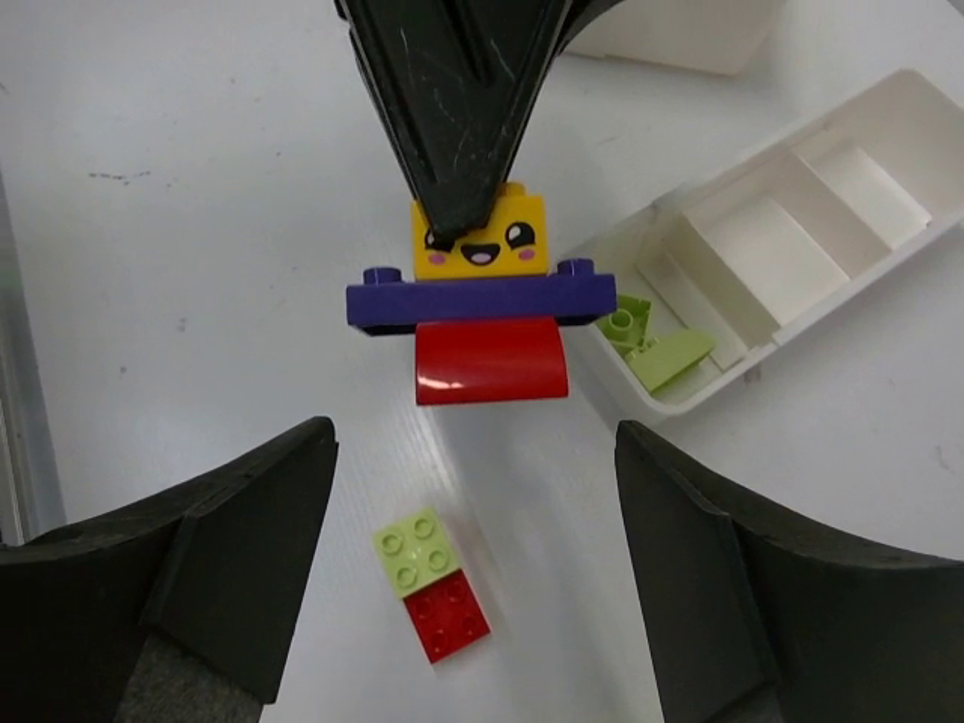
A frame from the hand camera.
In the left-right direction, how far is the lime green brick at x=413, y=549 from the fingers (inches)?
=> 1.3 in to the left
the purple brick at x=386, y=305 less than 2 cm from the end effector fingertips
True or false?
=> False
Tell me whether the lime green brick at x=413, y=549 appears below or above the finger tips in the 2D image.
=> Below
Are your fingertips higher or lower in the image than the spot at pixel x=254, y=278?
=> Lower
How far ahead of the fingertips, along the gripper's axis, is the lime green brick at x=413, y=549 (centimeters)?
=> About 2.5 cm
